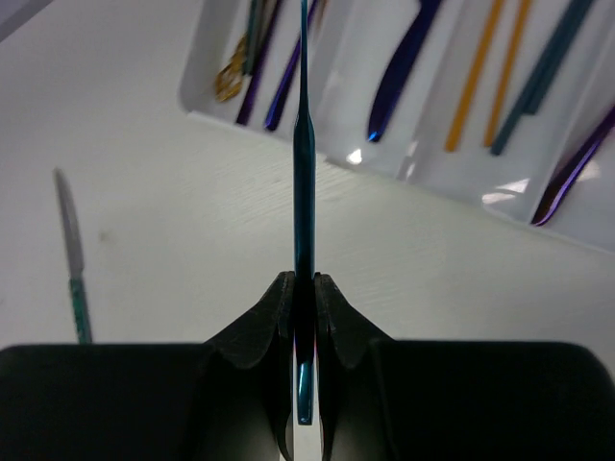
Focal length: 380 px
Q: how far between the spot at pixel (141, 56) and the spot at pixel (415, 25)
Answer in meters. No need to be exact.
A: 0.25 m.
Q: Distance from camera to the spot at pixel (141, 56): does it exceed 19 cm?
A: Yes.
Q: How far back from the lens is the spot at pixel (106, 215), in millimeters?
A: 380 mm.
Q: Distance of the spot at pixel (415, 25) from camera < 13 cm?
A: No.
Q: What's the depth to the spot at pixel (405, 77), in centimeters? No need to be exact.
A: 26 cm.
